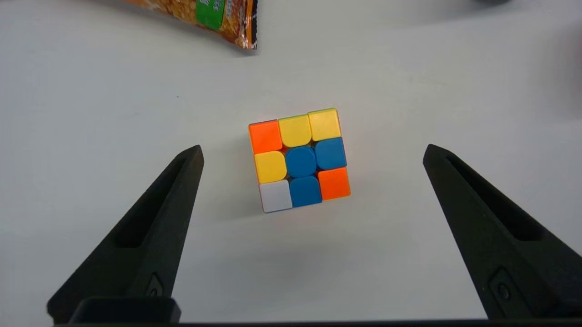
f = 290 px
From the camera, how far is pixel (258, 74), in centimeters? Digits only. 23.7
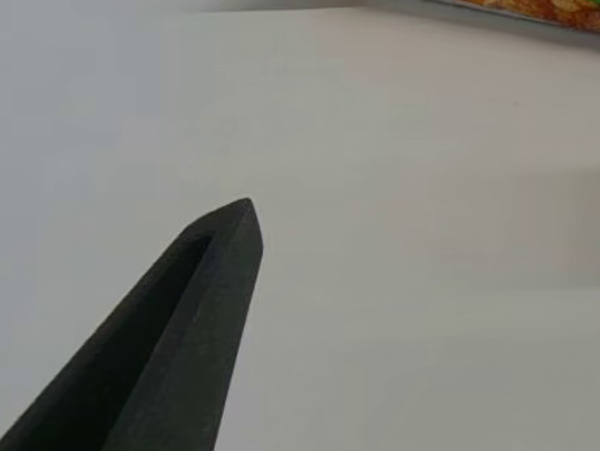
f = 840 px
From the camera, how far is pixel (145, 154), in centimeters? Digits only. 34.2
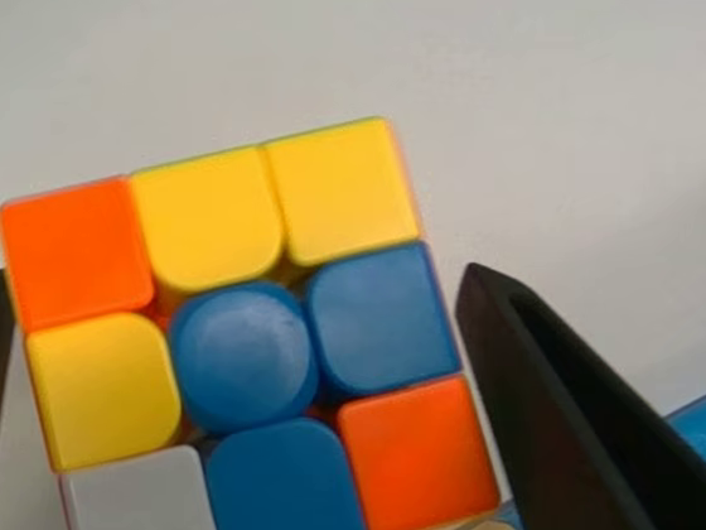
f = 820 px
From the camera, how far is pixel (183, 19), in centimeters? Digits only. 18.7
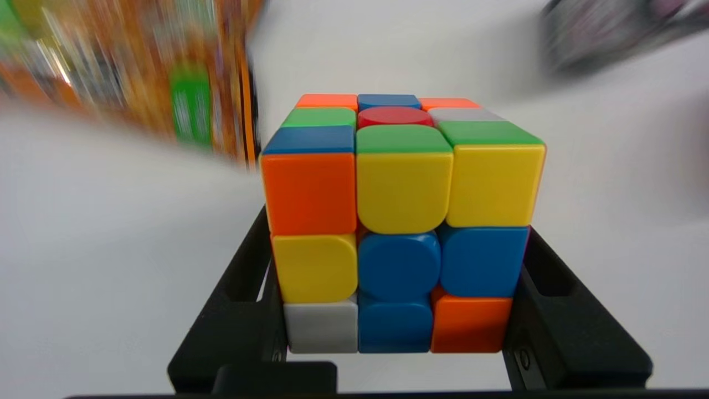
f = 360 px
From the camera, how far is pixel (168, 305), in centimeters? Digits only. 23.7
